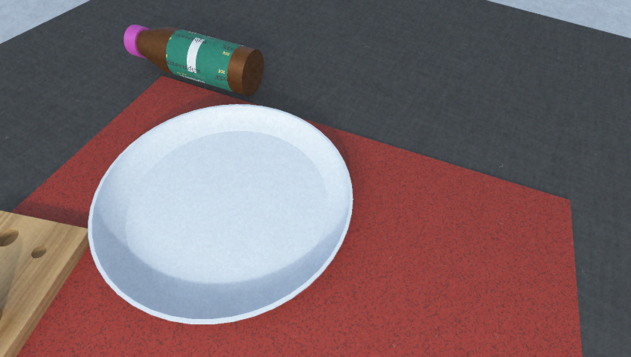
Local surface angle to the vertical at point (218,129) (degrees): 65°
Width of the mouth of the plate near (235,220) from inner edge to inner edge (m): 0.178 m
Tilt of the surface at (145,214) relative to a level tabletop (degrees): 0°
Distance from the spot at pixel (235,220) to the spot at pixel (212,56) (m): 0.157 m
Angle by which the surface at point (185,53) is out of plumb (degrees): 43°
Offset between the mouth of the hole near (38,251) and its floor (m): 0.004 m
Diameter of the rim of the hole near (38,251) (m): 0.009 m
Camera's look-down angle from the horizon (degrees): 53°
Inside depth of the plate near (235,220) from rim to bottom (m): 0.016 m
